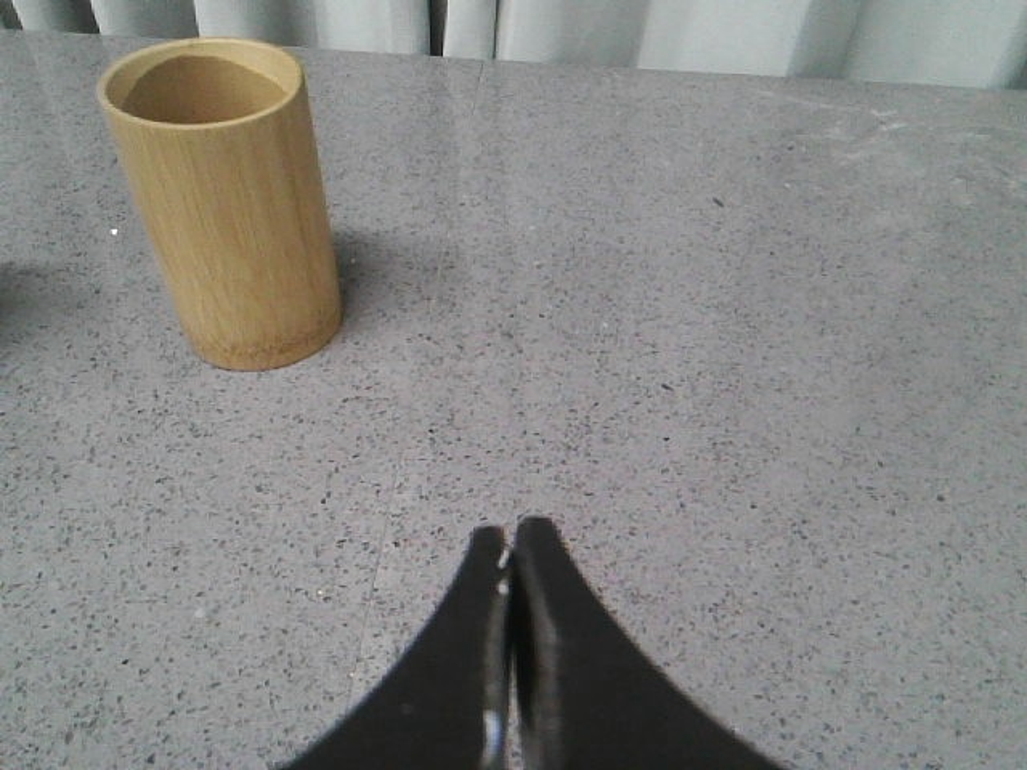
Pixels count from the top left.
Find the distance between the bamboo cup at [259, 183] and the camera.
31.3 cm
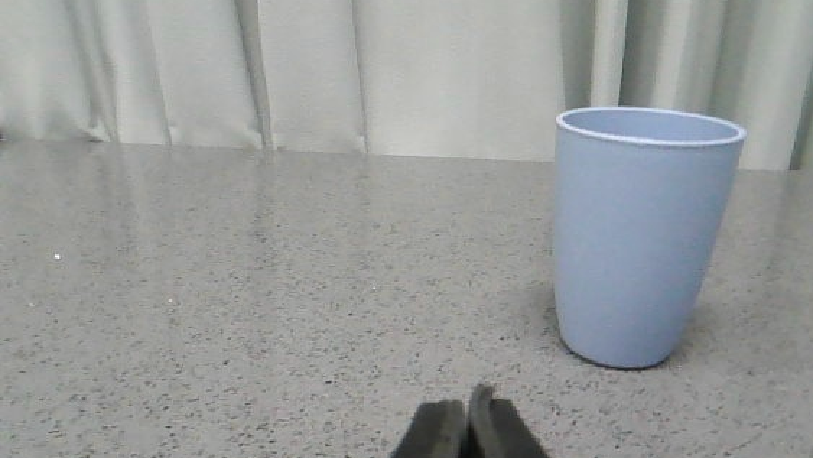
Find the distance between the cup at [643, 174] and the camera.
27.1 cm
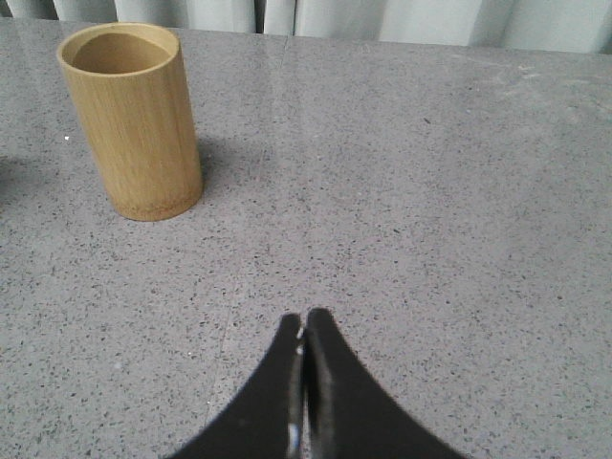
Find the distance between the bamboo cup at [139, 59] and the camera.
35.8 cm
